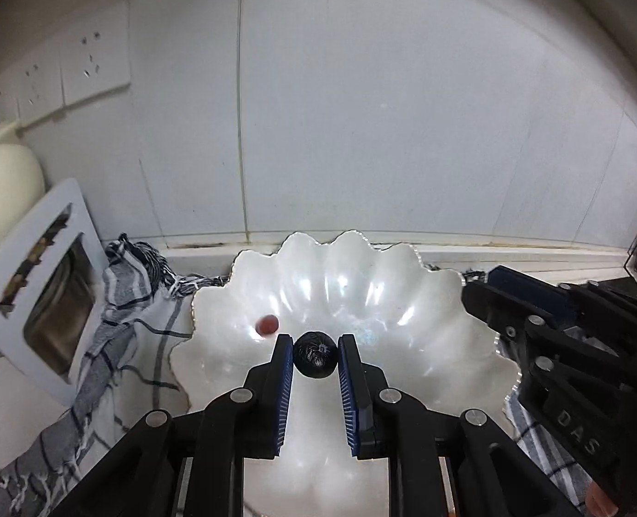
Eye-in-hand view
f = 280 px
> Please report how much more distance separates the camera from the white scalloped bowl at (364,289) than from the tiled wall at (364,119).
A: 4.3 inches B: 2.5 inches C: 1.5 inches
B: 2.5 inches
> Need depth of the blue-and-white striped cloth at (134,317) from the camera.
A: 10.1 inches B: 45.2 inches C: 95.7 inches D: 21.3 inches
A: 10.1 inches
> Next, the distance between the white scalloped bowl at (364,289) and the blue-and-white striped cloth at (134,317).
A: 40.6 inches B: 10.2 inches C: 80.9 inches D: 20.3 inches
B: 10.2 inches
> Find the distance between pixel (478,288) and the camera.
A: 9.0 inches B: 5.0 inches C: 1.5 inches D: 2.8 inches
B: 5.0 inches
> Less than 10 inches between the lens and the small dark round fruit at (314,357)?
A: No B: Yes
B: Yes
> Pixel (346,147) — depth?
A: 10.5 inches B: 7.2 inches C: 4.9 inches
A: 10.5 inches
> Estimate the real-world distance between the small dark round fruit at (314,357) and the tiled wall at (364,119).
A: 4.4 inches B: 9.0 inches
B: 9.0 inches
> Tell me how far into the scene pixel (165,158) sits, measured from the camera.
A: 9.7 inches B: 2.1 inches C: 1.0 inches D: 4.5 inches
A: 9.7 inches
